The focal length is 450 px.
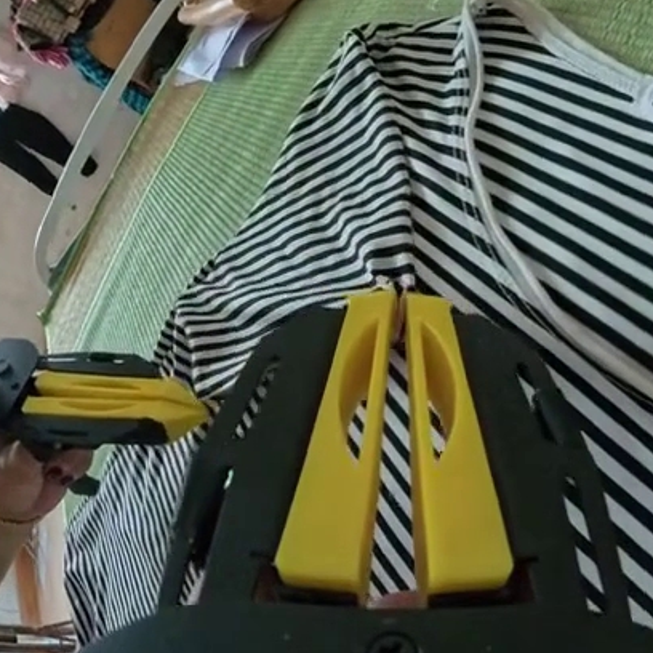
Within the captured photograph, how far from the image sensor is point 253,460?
0.256ft

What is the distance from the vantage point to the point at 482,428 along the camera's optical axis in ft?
0.259

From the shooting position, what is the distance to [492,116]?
23.6 centimetres

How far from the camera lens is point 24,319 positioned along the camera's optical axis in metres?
3.520

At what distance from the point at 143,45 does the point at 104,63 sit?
180.4 centimetres

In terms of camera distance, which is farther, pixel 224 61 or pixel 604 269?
pixel 224 61

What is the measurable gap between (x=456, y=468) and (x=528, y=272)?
0.509ft

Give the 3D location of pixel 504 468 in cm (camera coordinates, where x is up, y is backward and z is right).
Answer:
(-2.5, -7.2, 3.0)

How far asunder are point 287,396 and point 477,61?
26.0 centimetres

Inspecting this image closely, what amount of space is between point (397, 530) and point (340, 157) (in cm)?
26.2

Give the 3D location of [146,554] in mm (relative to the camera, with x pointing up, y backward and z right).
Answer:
(-227, -407, -187)

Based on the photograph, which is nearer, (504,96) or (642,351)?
(642,351)

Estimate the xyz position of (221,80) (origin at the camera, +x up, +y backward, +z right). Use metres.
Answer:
(0.376, -0.631, -0.173)

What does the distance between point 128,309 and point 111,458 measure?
211 mm

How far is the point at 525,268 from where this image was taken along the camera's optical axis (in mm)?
202

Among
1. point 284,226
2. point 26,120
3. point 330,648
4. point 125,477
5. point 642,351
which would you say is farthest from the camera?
point 26,120

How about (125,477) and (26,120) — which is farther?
(26,120)

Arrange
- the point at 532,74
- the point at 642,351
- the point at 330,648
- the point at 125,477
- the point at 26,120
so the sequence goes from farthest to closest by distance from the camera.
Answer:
the point at 26,120 > the point at 125,477 > the point at 532,74 > the point at 642,351 > the point at 330,648

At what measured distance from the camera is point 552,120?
20.7cm

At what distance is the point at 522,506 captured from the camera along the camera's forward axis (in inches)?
2.58

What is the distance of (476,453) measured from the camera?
0.246 ft

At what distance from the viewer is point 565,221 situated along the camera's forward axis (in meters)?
0.192

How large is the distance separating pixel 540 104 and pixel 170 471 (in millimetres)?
423
